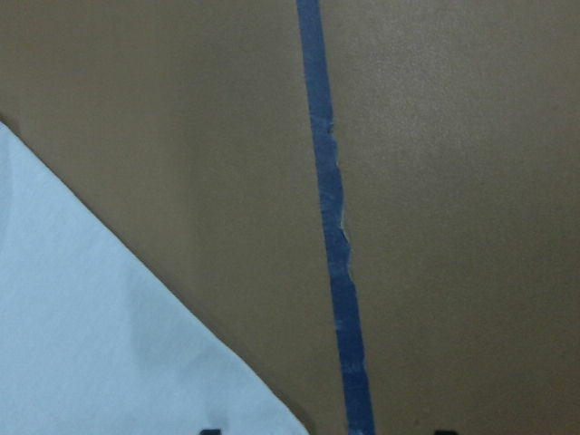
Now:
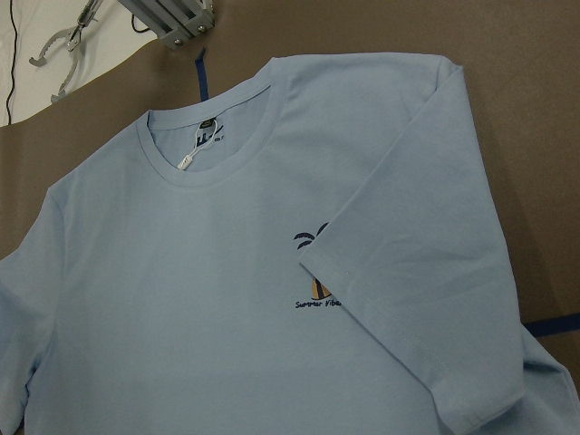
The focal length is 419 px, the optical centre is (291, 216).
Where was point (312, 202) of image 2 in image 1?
out of view
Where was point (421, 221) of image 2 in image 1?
out of view
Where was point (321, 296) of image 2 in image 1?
out of view
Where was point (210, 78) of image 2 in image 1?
out of view
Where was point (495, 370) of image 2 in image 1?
out of view
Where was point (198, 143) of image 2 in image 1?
out of view
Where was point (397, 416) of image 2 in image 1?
out of view
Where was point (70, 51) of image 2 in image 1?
out of view
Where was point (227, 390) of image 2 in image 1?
out of view
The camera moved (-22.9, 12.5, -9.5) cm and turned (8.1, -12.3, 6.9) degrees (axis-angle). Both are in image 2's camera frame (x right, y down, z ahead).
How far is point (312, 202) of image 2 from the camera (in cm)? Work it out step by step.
Same point in image 1: out of view, so can't triangulate
Estimated depth ≈ 36.6 cm
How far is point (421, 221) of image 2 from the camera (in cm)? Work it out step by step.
Same point in image 1: out of view, so can't triangulate
Estimated depth ≈ 31.6 cm
